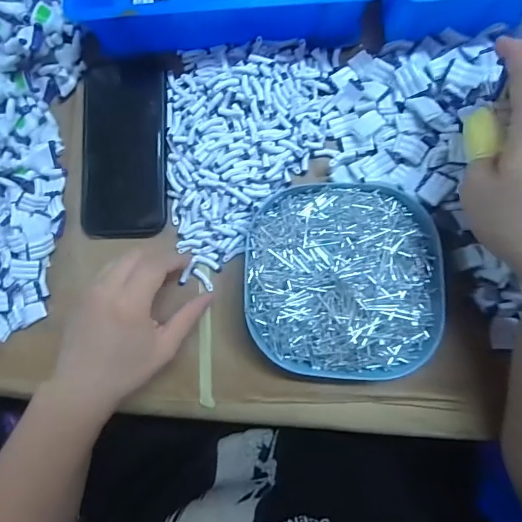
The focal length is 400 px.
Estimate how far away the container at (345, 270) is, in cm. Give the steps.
Opposite edges: (243, 282), (445, 282)
Physical size: about 15.3 cm
Size in the image = 445 - 243 = 202 px
Distance from the camera = focal length * physical size / size in the image = 400 * 15.3 / 202 = 30.3 cm
